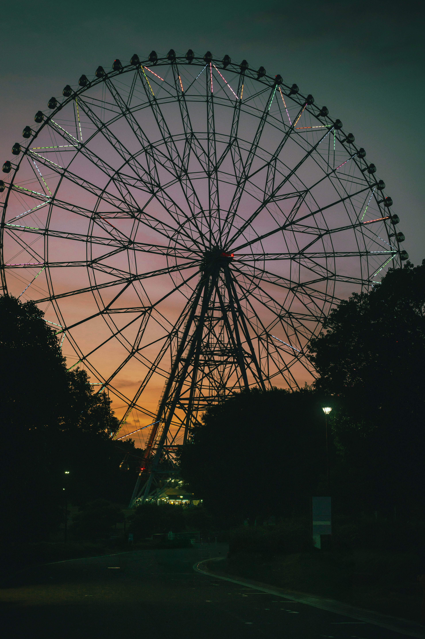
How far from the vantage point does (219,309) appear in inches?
1412

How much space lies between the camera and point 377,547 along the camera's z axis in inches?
771

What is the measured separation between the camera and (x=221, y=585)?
19.6 m

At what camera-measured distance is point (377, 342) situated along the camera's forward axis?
2227 centimetres

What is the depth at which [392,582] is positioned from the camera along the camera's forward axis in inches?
616

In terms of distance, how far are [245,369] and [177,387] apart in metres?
4.21

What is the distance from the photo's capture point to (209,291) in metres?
35.8

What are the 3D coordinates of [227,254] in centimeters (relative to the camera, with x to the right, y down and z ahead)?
(85, -375, 3547)

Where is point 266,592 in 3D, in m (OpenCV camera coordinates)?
(1.52, 7.66, 17.11)

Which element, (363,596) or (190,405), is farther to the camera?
(190,405)

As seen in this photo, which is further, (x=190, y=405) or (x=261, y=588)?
(x=190, y=405)

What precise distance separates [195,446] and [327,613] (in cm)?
3385

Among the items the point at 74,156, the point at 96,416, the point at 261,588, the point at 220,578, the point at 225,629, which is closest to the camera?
the point at 225,629

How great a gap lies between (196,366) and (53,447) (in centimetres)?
955

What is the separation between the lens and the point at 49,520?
123ft

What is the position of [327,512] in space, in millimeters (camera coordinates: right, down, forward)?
(3770, 6351, 20047)

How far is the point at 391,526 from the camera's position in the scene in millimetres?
22125

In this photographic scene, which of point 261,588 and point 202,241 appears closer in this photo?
point 261,588

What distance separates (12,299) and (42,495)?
510 inches

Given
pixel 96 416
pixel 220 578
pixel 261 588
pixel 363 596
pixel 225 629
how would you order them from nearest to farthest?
pixel 225 629 < pixel 363 596 < pixel 261 588 < pixel 220 578 < pixel 96 416

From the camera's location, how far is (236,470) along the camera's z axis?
41.6 meters

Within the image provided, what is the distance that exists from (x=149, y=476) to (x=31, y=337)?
2025cm

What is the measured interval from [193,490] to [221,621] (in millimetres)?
34137
